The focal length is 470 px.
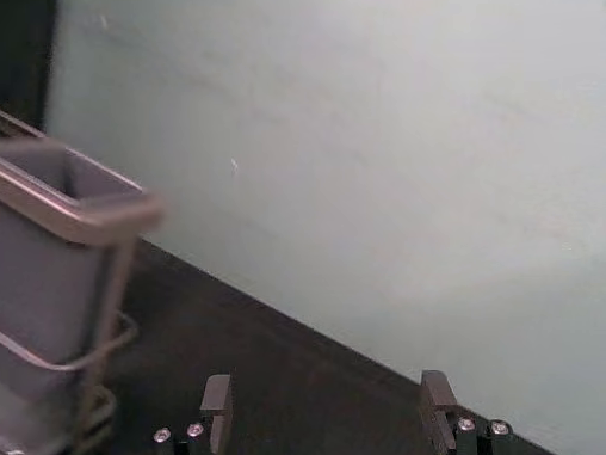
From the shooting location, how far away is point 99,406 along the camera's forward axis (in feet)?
0.951

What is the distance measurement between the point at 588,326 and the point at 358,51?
0.540 m

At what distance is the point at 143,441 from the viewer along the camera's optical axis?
31.1cm

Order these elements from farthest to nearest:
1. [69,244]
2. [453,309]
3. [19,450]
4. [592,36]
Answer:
1. [453,309]
2. [592,36]
3. [19,450]
4. [69,244]

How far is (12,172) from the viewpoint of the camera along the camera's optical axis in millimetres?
211

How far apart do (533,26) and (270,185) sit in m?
0.457

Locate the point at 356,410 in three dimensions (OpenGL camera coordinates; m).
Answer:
(0.046, -0.159, -0.413)

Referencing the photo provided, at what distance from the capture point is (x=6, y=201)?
0.209 metres

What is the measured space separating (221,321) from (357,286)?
38.8 cm

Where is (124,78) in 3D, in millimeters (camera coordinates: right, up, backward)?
(-327, 274, -844)

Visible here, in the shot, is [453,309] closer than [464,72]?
No

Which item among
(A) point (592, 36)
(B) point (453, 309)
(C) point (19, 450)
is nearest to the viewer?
(C) point (19, 450)

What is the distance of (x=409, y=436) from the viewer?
0.404 meters

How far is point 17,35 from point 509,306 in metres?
0.960

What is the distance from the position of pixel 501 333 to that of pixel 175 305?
539 mm

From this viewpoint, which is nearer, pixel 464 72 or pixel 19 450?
pixel 19 450

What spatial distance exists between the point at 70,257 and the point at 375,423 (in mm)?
298

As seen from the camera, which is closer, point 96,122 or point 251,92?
point 251,92

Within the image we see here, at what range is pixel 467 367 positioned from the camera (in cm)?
79.0

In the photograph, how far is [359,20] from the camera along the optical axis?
0.694 metres

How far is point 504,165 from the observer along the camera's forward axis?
687mm

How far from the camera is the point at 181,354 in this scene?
0.402m

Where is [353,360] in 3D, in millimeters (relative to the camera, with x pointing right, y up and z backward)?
(51, -134, -479)
